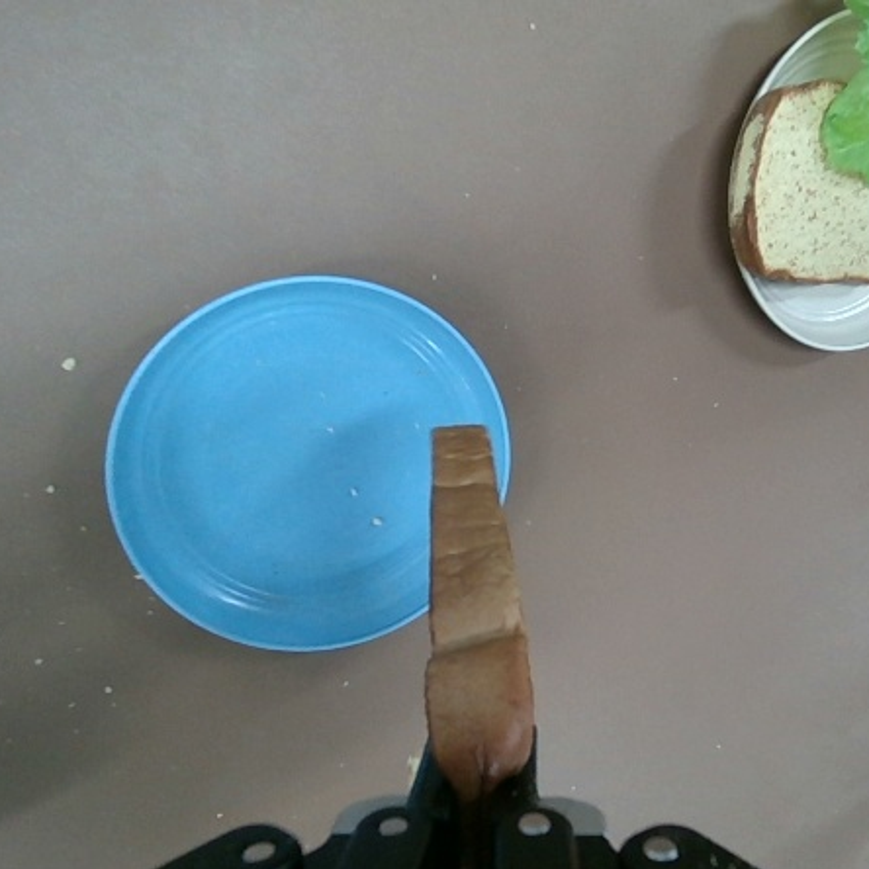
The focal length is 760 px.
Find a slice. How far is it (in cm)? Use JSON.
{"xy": [811, 224], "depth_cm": 44.3}
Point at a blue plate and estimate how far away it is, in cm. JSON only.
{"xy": [269, 458], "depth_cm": 39.2}
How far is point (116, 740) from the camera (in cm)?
41.1
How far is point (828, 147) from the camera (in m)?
0.431
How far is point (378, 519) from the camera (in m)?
0.426
